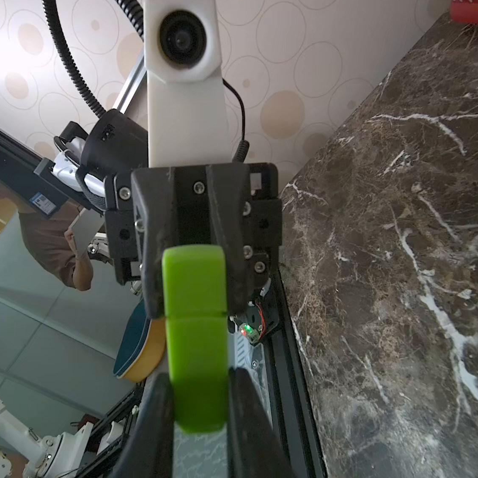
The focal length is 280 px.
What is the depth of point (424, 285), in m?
0.290
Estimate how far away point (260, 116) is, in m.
0.681
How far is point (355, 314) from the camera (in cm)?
34.0
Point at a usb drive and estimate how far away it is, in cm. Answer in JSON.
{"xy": [194, 323], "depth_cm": 8.5}
